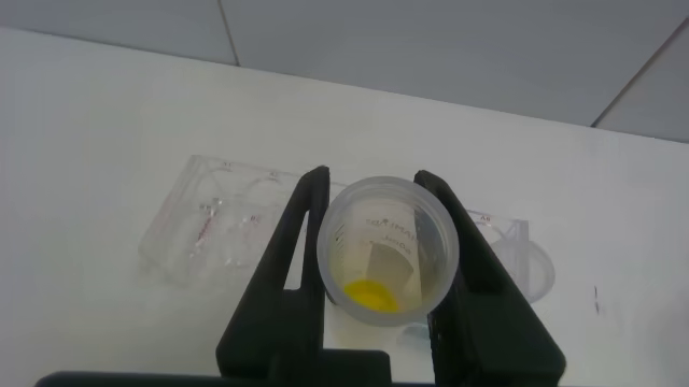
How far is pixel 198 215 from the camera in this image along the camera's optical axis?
308 millimetres

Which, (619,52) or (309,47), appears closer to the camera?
(619,52)

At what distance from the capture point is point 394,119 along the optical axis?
14.60 inches

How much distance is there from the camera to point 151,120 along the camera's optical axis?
1.206 feet

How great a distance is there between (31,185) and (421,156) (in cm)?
37.1

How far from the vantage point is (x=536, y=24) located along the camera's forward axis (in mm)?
292

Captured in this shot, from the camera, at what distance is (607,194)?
32.2 cm

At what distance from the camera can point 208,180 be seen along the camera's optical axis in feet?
1.070

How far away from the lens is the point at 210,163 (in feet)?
1.106

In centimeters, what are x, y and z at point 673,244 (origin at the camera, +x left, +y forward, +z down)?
(-28.3, 29.5, 4.0)

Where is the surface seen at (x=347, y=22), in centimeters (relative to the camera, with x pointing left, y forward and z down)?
(-0.5, 33.4, -16.8)

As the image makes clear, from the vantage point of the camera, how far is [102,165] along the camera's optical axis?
1.108ft

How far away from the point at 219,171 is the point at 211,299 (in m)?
0.122

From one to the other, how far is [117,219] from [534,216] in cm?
36.9

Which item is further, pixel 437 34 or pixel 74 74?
pixel 74 74

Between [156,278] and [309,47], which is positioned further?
[309,47]

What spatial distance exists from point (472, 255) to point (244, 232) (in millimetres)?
238

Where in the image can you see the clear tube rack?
(215,225)

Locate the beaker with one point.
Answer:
(530, 268)
